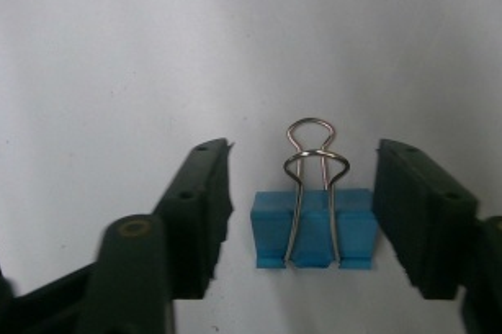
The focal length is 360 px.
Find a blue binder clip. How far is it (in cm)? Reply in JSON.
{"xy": [314, 225], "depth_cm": 11.9}
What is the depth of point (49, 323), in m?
0.06
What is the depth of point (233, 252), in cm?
13.8
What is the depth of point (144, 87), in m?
0.15
